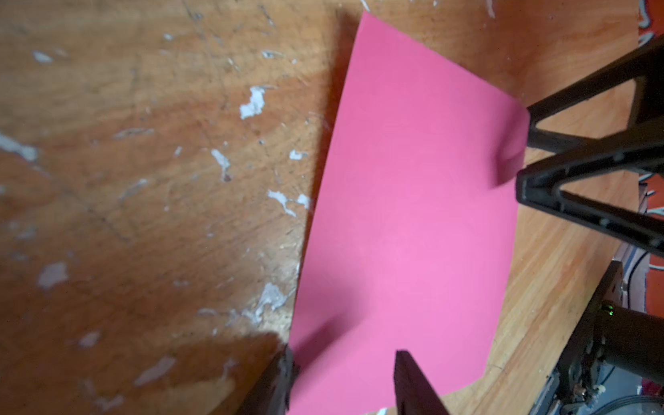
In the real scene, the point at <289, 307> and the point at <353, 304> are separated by 2.8 centimeters, point to point.
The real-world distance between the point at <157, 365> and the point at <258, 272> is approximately 3.5 centimeters.
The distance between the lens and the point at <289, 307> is 9.5 centimeters.
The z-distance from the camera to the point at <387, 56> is 10.9 centimeters.
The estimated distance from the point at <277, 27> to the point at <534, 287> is 24.5 centimeters.
